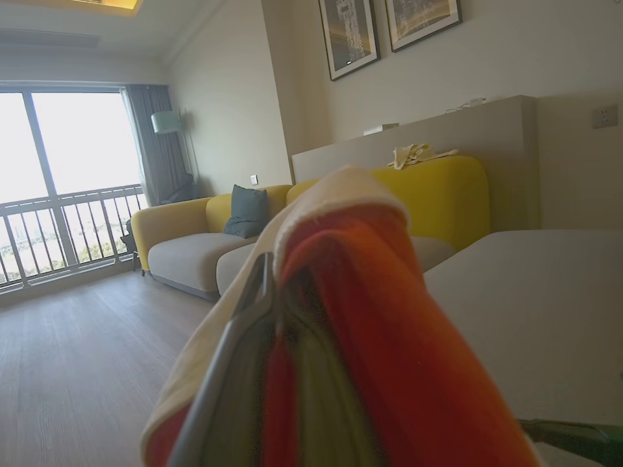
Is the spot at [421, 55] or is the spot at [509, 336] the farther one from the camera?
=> I think the spot at [421, 55].
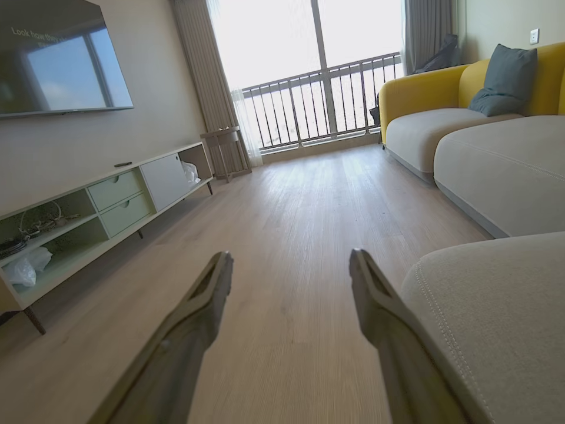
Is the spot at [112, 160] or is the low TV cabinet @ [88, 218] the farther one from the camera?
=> I think the spot at [112, 160].
